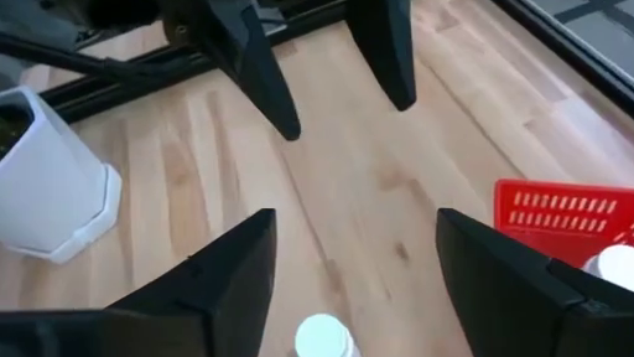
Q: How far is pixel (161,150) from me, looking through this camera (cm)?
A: 51.6 centimeters.
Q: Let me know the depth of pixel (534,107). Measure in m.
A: 0.434 meters.
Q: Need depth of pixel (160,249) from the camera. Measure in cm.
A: 43.2 centimeters.
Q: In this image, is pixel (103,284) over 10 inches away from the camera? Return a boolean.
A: True
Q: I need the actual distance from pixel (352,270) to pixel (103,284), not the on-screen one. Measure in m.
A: 0.258 meters.
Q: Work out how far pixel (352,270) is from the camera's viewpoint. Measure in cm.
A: 37.5 centimeters.
